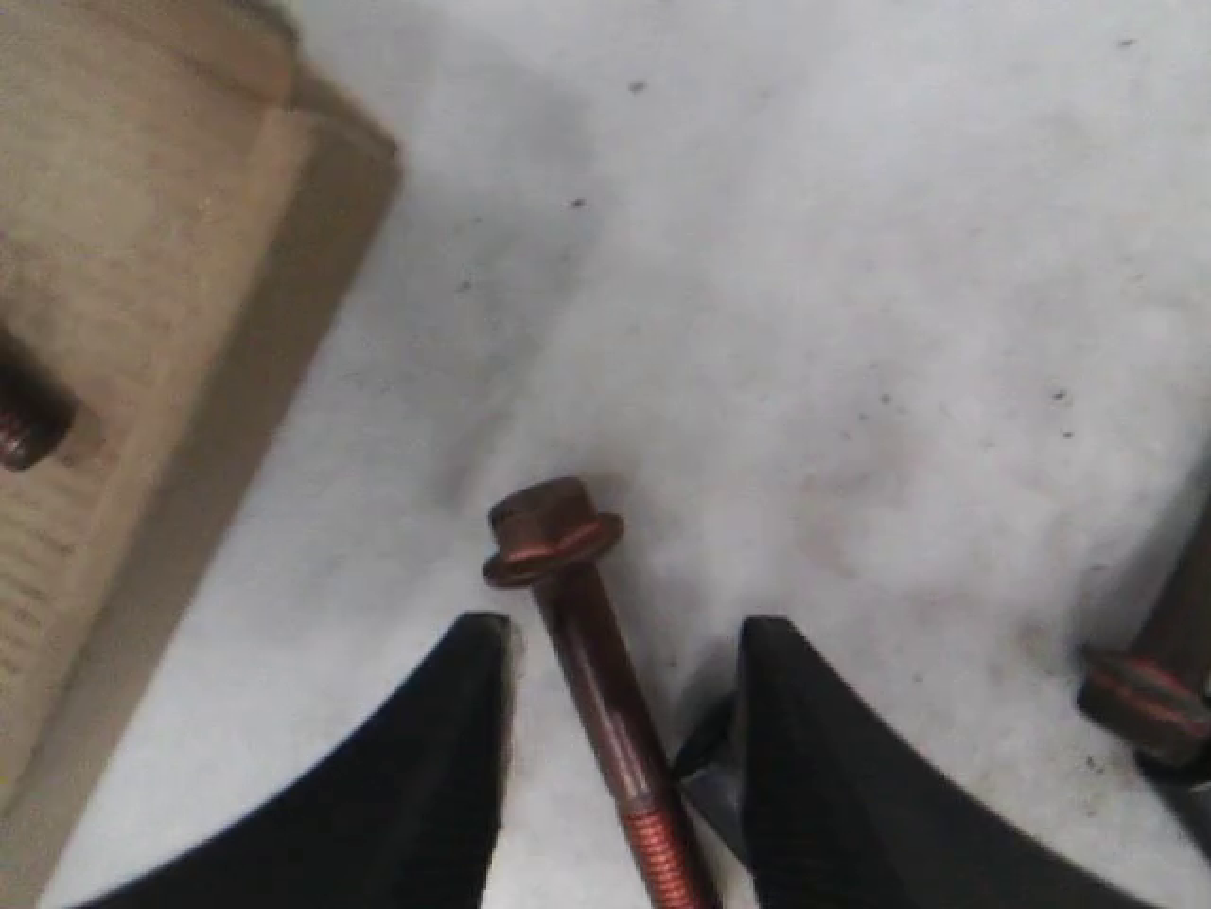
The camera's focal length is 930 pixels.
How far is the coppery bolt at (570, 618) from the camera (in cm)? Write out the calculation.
Real size: about 5.6 cm
Opposite edges: (536, 484), (632, 857)
Apparent size = sqrt((632 - 536)^2 + (857 - 484)^2) = 385 px
Depth = focal length * real size / apparent size = 930 * 5.6 / 385 = 13.5 cm
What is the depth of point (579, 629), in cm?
12.6
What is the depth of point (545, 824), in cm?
14.4
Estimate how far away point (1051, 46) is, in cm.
12.7
